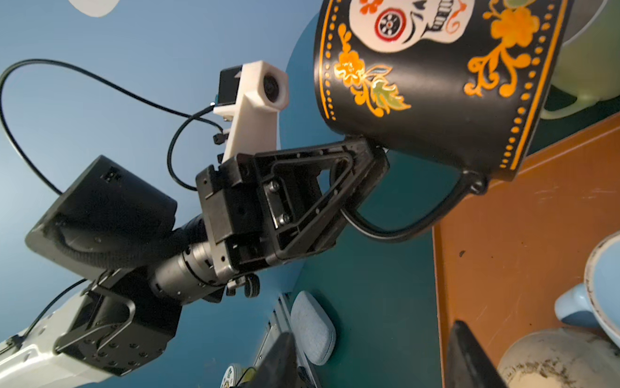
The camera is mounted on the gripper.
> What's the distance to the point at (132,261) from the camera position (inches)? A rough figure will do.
I'd estimate 9in.
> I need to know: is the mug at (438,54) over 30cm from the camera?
No
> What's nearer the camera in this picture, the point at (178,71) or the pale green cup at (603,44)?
Looks like the pale green cup at (603,44).
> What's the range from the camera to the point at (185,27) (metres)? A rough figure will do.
I'd estimate 0.62m.
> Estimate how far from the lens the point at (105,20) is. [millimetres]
592mm from the camera.
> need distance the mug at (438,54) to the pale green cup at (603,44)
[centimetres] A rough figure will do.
Looks like 20cm.
